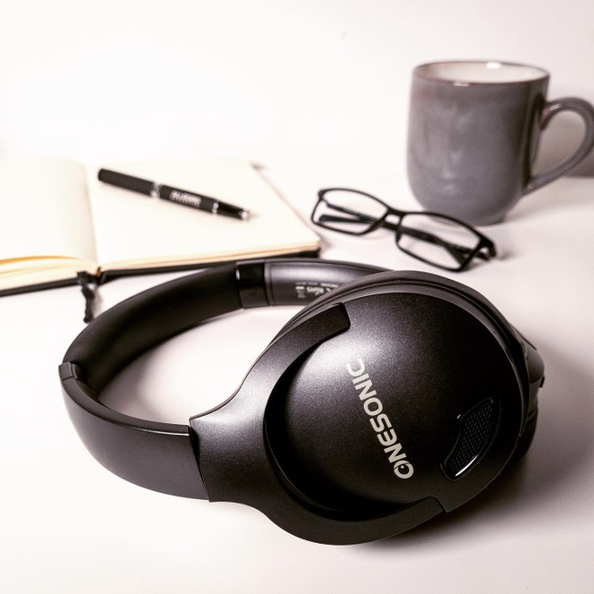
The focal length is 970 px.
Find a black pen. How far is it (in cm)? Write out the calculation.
Location: (172, 195)
Edge pixels: (97, 175), (249, 215)
Size in pixels = sqrt((249 - 97)^2 + (215 - 175)^2) = 157 px
Actual size: about 9.7 cm
Distance = focal length * actual size / size in pixels = 970 * 9.7 / 157 = 59.9 cm
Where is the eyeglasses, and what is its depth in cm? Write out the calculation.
Location: (408, 228)
Edge pixels: (317, 202), (494, 255)
Size in pixels = sqrt((494 - 317)^2 + (255 - 202)^2) = 185 px
Actual size: about 11.4 cm
Distance = focal length * actual size / size in pixels = 970 * 11.4 / 185 = 59.8 cm
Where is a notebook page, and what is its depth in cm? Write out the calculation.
Location: (189, 226)
Edge pixels: (94, 215), (317, 237)
Size in pixels = sqrt((317 - 94)^2 + (237 - 215)^2) = 224 px
Actual size: about 13.3 cm
Distance = focal length * actual size / size in pixels = 970 * 13.3 / 224 = 57.6 cm
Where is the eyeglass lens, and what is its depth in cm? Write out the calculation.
Location: (436, 239)
Edge pixels: (398, 228), (473, 249)
Size in pixels = sqrt((473 - 398)^2 + (249 - 228)^2) = 78 px
Actual size: about 4.7 cm
Distance = focal length * actual size / size in pixels = 970 * 4.7 / 78 = 58.4 cm
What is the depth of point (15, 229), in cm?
54.9
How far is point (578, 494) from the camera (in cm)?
40.2
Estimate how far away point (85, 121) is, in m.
0.689
